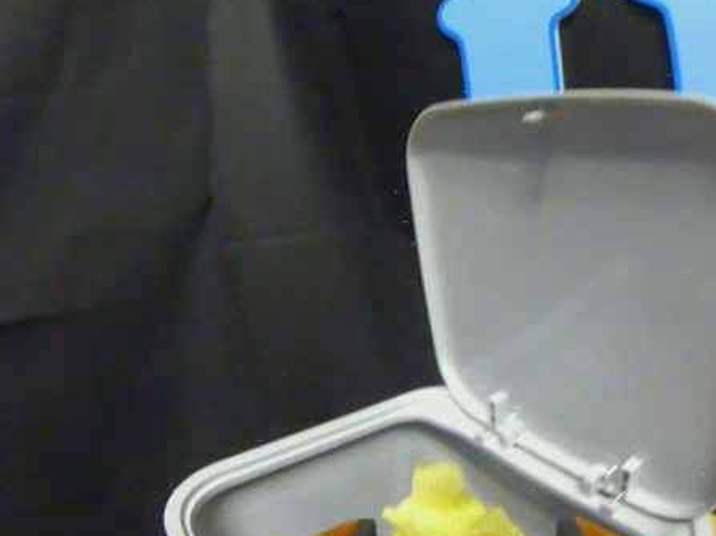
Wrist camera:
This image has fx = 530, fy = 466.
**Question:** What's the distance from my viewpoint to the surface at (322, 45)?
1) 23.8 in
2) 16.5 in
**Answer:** 1

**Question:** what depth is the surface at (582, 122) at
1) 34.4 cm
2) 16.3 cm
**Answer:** 2

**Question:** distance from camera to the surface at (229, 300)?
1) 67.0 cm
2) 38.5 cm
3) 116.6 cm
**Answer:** 1

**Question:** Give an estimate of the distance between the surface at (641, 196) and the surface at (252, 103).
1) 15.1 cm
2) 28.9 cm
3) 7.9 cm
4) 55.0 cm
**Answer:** 4

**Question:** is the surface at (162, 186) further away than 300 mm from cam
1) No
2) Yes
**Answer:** 2

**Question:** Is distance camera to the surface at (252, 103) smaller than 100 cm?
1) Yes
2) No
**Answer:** 1

